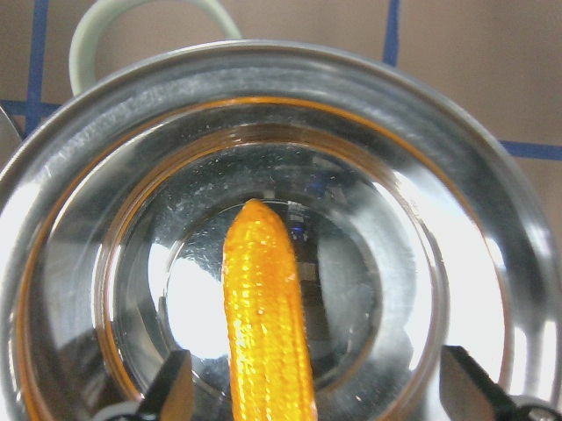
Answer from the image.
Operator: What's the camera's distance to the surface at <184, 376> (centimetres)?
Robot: 13.6 cm
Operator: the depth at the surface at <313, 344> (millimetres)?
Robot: 251 mm
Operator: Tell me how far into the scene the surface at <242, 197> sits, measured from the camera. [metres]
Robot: 0.251 m
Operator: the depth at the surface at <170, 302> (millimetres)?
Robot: 258 mm
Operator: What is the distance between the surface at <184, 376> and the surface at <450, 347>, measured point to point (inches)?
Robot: 3.6 in
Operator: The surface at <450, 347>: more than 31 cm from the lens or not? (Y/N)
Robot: N
